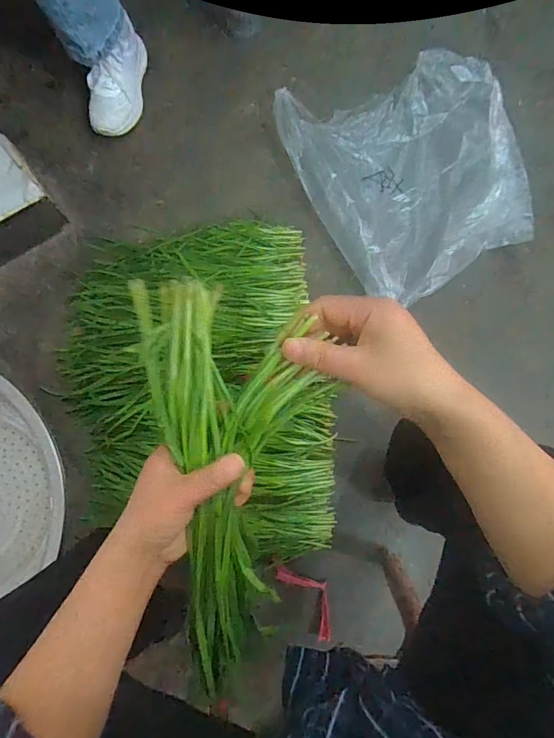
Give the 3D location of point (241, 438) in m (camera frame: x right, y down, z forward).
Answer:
(-0.027, 0.053, 0.309)

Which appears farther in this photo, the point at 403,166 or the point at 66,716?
the point at 403,166

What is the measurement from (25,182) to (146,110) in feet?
1.158

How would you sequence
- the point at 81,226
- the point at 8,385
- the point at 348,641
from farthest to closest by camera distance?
the point at 81,226 > the point at 348,641 > the point at 8,385

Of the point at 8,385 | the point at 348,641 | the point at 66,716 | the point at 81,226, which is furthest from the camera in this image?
the point at 81,226

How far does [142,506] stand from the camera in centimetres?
30.5

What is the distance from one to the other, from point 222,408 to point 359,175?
733 mm

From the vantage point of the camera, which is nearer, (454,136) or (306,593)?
(306,593)

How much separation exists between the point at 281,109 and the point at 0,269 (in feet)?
2.180

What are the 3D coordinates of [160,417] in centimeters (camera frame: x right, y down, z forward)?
(-8.5, 3.5, 29.6)

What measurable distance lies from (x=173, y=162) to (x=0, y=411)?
632 mm

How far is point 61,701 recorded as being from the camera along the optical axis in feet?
0.840

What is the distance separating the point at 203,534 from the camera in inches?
12.19

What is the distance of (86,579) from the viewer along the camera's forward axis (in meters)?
0.290

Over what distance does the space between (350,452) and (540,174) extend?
0.805 metres

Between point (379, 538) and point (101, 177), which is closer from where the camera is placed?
point (379, 538)

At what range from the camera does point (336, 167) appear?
83.8 centimetres

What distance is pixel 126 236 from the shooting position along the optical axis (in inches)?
34.35

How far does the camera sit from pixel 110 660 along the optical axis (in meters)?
0.283

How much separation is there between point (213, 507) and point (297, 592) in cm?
56.4

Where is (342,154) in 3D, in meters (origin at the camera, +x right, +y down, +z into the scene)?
(0.137, -0.448, 0.846)

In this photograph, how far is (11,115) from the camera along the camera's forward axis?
2.918 feet

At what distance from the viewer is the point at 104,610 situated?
11.05 inches
